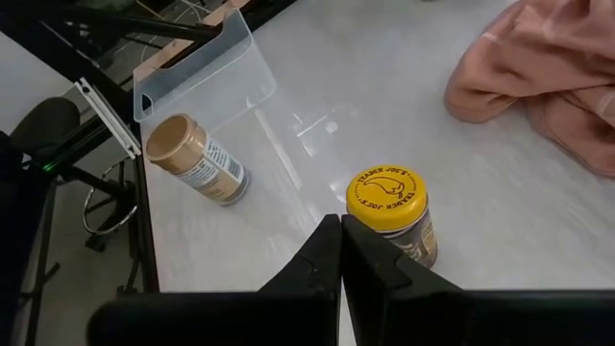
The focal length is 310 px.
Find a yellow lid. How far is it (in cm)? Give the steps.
Location: (387, 191)
Opposite edges: (347, 198), (427, 198)
Apparent span = 427 − 347 = 80 px
True span ≈ 4.7 cm
Depth = focal length × true span / apparent span = 310 × 4.7 / 80 = 18.2 cm
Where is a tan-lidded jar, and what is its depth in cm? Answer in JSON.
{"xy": [186, 153], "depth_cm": 30.8}
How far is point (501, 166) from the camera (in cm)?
28.4
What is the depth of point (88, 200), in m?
1.804
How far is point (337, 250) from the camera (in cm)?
7.7
